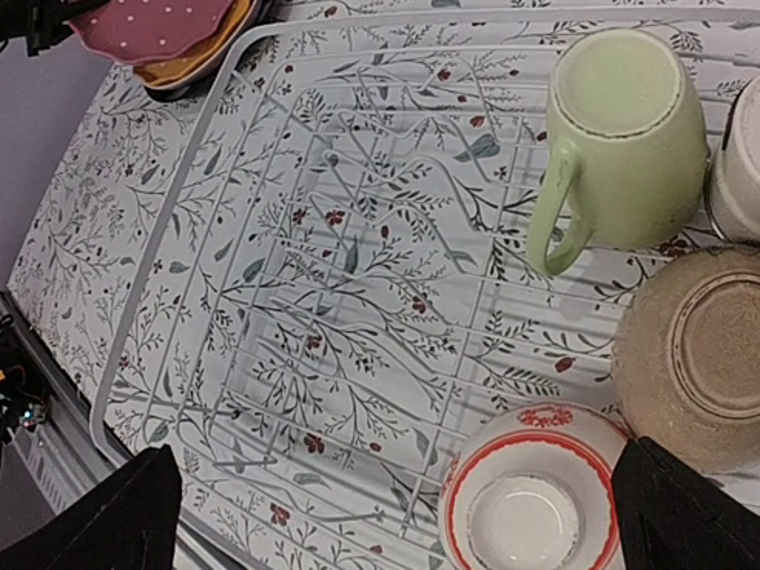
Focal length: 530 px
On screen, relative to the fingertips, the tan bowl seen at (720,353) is higher.
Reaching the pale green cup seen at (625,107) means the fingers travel 9.2 cm to the right, 4.3 cm up and 12.6 cm forward.
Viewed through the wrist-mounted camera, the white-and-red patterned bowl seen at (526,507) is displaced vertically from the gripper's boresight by 10.2 cm down.
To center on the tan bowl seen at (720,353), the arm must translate right.
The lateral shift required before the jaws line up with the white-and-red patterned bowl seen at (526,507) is 5.5 cm to the right.
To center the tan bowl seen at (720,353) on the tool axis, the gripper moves 13.0 cm to the right and 3.8 cm down.
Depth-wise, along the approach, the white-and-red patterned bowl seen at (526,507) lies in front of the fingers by 5.5 cm.
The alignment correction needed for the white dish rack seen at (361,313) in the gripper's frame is 1.9 cm to the left and 13.0 cm down.
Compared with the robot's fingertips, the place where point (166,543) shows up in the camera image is lower.
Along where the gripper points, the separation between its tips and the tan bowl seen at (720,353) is 7.1 cm.
